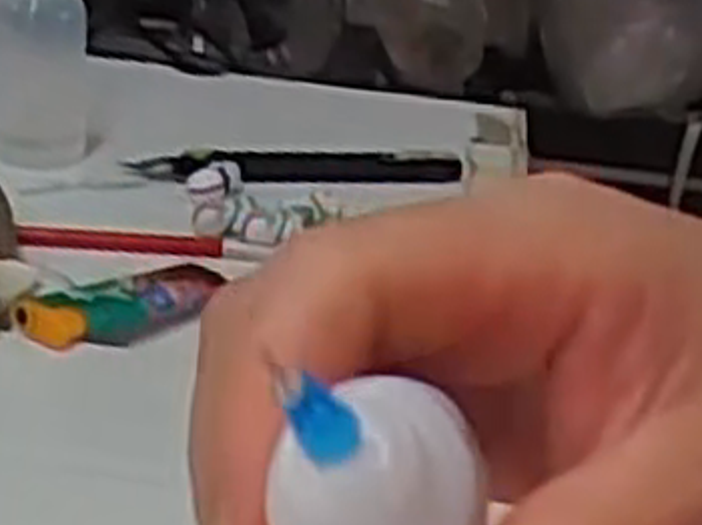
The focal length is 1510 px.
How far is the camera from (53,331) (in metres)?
0.455

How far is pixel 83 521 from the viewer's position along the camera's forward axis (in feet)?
1.209

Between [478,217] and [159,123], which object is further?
[159,123]

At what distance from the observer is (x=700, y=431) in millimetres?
216

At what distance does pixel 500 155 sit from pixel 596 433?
464 mm

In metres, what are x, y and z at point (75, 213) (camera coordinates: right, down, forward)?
(-0.104, -0.018, 0.565)

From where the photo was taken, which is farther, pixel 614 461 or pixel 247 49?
pixel 247 49

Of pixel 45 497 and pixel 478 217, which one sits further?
pixel 45 497

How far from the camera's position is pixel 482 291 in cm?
20.5

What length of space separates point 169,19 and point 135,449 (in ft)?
1.755

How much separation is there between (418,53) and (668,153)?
0.432 meters

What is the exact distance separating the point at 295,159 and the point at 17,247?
0.422 feet

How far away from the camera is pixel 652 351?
0.707 feet

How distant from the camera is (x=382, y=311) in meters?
0.196

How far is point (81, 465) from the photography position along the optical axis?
0.390m

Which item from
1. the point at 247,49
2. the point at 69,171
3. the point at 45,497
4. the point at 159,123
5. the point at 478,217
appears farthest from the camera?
the point at 247,49

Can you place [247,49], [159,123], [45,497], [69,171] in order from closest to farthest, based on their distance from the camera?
[45,497], [69,171], [159,123], [247,49]

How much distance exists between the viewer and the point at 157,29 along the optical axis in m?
0.886

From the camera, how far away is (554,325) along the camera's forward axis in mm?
212

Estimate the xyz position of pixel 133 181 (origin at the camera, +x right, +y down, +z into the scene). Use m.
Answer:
(-0.085, -0.032, 0.585)

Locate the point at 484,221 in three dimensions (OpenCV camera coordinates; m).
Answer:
(0.018, -0.006, 0.205)

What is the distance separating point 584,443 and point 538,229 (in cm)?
3.5

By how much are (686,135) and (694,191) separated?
4.25 inches
